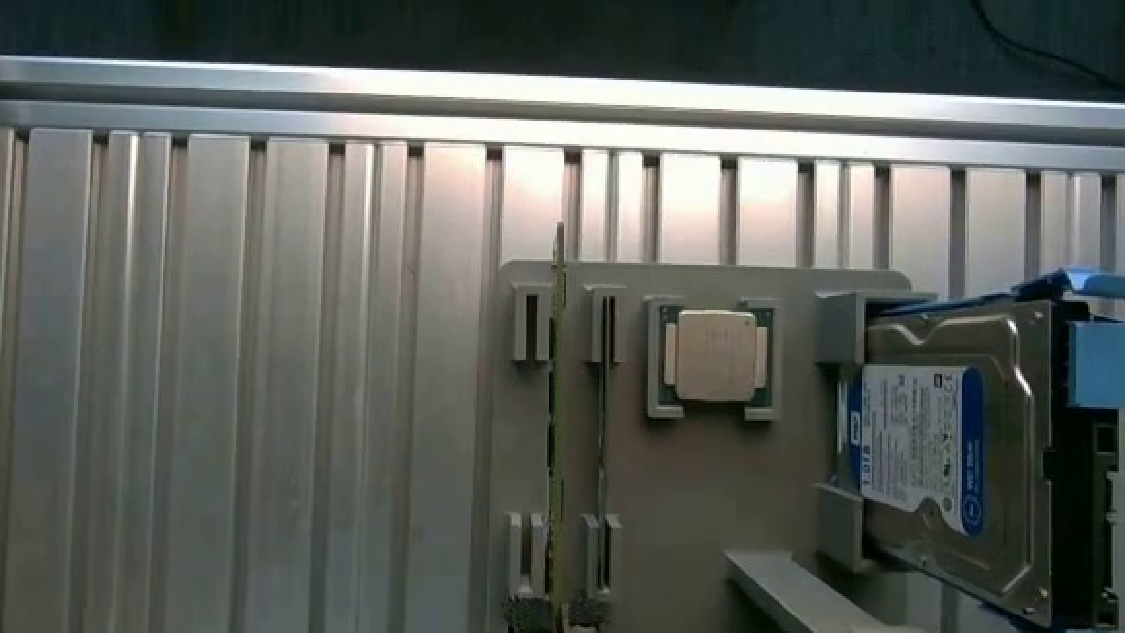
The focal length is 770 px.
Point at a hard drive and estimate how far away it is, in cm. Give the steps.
Position in the image: (978, 472)
Edge pixels: (978, 300), (978, 596)
Size in pixels = 596 - 300 = 296 px
Actual size ≈ 10.3 cm
Distance from the camera = focal length × actual size / size in pixels = 770 × 10.3 / 296 = 26.8 cm
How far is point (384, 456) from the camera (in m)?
0.381
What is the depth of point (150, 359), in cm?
38.1
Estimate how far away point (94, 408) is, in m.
0.379
